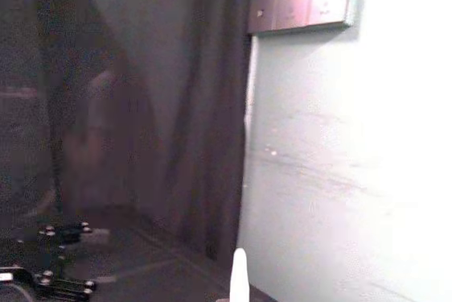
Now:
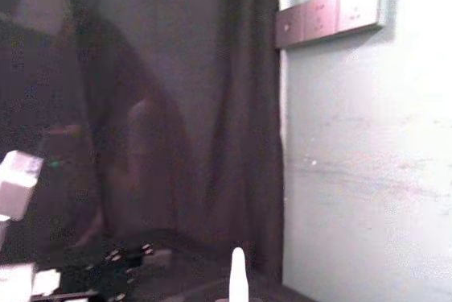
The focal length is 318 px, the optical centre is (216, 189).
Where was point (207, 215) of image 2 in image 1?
[165, 195]
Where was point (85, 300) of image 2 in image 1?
[10, 274]
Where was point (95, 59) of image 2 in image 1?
[55, 22]
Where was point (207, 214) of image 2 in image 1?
[166, 194]
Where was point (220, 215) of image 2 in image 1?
[178, 196]
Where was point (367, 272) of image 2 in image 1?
[312, 263]
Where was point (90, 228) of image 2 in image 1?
[41, 198]
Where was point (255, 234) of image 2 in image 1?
[211, 218]
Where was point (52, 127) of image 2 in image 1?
[4, 89]
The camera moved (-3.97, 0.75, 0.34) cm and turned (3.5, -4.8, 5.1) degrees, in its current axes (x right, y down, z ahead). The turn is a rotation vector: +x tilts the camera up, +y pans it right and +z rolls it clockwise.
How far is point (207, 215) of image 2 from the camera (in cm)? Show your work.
Match in image 1: (165, 195)
Lens distortion: small
Corrected for the turn = (165, 195) rotated by (-3.5, 4.8, -5.1) degrees = (193, 218)
Parallax in x = 193 - 207 = -14 px
Pixels from centre = 193 - 216 = -23 px
Depth = (focal length · move right - pixels from centre · move ahead) / parallax = (318 · (-3.97) - (-23) · 0.34) / (-14) = (-1262.46 - (-7.82)) / (-14) = -1254.64 / (-14) = 89.6 cm
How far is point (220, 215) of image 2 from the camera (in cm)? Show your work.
Match in image 1: (178, 196)
Lens distortion: small
Corrected for the turn = (178, 196) rotated by (-3.5, 4.8, -5.1) degrees = (206, 218)
Parallax in x = 206 - 220 = -14 px
Pixels from centre = 206 - 216 = -10 px
Depth = (focal length · move right - pixels from centre · move ahead) / parallax = (318 · (-3.97) - (-10) · 0.34) / (-14) = (-1262.46 - (-3.4)) / (-14) = -1259.06 / (-14) = 89.9 cm
